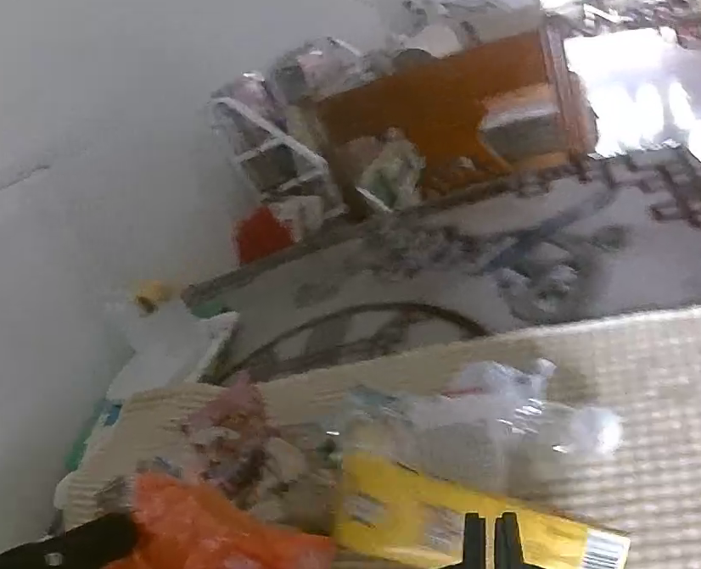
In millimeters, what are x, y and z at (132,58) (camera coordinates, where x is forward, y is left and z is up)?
(995, 493, 507)

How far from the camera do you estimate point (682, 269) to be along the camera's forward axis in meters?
0.395

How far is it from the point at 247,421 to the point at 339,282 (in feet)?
0.965

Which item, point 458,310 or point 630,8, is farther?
point 630,8

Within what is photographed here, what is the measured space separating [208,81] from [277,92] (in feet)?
0.668

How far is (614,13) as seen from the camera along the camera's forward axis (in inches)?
168.78

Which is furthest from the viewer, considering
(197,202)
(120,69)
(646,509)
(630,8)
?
(630,8)

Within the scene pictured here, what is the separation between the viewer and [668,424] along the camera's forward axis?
28.1 cm

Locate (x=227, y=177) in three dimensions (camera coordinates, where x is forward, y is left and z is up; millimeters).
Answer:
(1227, 302, 264)

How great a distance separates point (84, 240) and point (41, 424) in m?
0.314

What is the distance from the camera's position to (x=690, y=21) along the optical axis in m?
3.575

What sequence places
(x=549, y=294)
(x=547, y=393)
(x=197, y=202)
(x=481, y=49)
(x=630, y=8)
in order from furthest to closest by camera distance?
(x=630, y=8), (x=197, y=202), (x=481, y=49), (x=549, y=294), (x=547, y=393)

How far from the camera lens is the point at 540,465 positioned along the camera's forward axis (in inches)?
12.21

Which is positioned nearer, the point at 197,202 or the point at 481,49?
the point at 481,49

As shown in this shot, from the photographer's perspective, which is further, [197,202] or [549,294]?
[197,202]

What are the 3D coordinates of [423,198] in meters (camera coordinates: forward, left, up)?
(0.823, -0.112, 0.139)

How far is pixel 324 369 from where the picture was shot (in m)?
0.524

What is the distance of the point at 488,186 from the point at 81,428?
0.699m

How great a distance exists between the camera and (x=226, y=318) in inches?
28.07

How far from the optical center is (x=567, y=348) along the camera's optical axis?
0.383 m

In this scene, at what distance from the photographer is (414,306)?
21.39 inches

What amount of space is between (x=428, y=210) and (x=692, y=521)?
56.7cm

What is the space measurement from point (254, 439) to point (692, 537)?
1.045 feet
